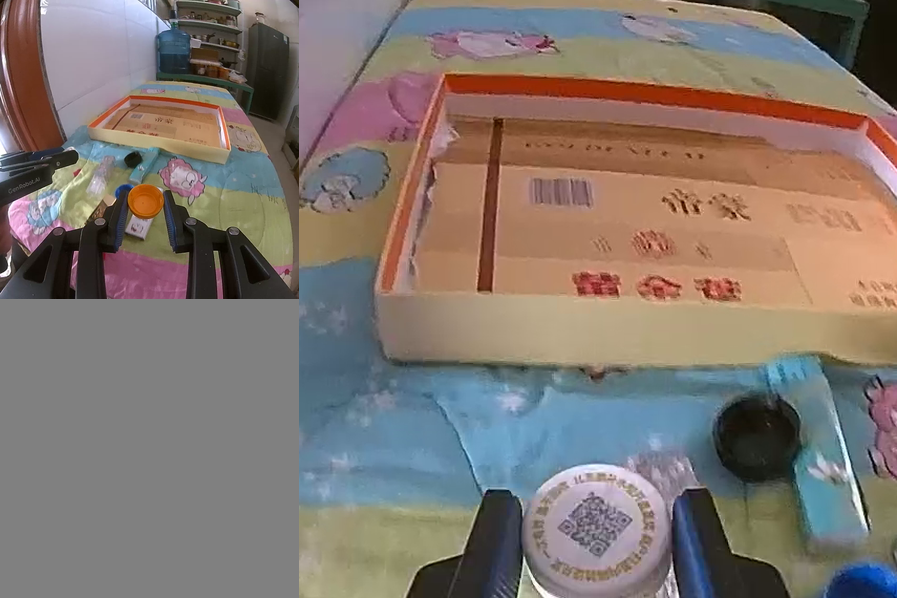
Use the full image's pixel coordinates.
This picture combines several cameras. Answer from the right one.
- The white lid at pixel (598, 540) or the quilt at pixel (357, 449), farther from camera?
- Farther: the quilt
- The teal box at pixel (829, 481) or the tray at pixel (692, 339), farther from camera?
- Farther: the tray
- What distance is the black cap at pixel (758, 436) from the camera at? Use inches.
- It's about 8 in away.
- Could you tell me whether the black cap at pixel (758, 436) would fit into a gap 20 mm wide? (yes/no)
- no
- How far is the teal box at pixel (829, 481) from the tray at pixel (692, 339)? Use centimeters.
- Somewhere around 7 cm.
